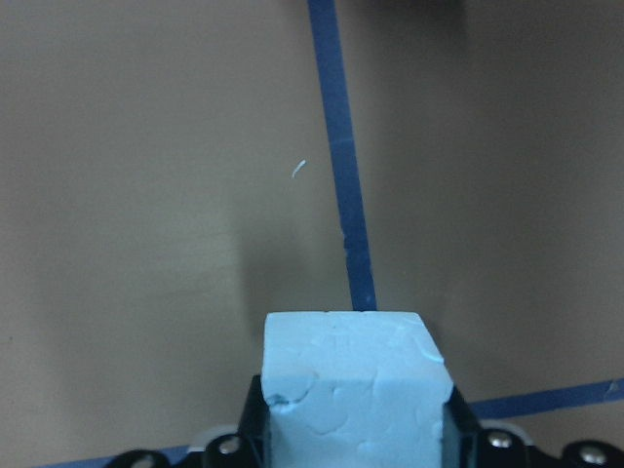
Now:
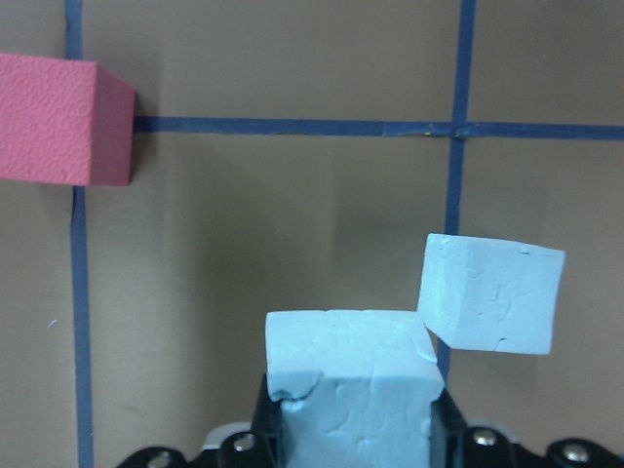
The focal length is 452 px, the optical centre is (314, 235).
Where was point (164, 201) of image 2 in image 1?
out of view
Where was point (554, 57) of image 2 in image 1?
out of view
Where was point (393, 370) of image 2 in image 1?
moved
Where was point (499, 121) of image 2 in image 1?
out of view
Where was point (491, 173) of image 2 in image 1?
out of view
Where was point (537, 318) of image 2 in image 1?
out of view
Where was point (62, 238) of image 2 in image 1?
[296, 16]
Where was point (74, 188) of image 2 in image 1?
out of view
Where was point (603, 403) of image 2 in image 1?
out of view
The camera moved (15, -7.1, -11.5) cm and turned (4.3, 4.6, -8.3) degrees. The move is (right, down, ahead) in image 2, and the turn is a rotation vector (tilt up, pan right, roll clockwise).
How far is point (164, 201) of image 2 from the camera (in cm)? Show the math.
Match in image 1: out of view, so can't triangulate
Estimated depth ~ 28.9 cm
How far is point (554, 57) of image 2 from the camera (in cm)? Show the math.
Match in image 1: out of view, so can't triangulate
Estimated depth ~ 29.9 cm
